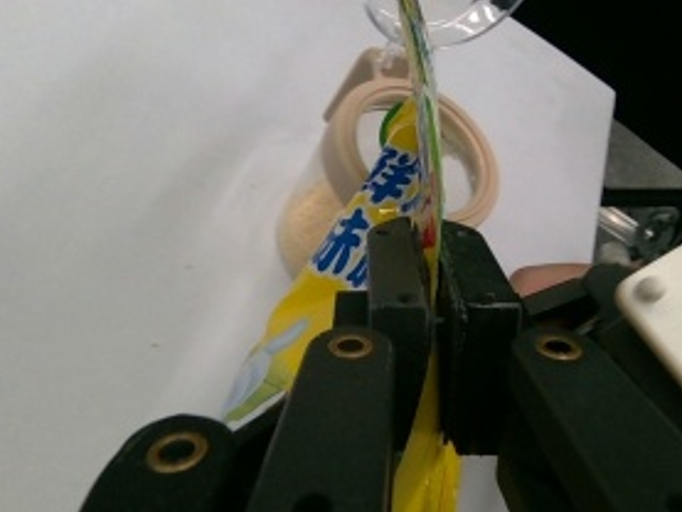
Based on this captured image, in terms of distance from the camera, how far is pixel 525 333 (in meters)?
0.076

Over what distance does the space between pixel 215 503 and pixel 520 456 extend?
4.5 cm

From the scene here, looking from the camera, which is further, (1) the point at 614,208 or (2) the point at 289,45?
(1) the point at 614,208

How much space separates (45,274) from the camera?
0.242m

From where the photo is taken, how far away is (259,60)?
340mm

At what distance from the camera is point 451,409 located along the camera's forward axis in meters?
0.083

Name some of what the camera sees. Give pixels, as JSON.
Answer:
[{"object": "thin yellow film", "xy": [412, 478]}]

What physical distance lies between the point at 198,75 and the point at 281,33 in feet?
0.238

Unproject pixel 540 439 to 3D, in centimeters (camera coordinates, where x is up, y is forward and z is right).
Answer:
(-2.2, 6.4, 2.4)

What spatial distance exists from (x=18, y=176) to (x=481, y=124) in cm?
29.5

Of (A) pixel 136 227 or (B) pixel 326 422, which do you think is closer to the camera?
(B) pixel 326 422

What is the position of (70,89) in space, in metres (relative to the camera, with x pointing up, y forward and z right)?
(0.086, 0.284, -0.140)

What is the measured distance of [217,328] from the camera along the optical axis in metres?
0.259

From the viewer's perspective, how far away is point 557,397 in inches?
2.45

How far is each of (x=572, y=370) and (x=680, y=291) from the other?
81 millimetres

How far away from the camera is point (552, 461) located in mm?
60

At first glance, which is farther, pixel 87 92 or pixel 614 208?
pixel 614 208

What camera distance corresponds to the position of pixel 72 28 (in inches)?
11.80
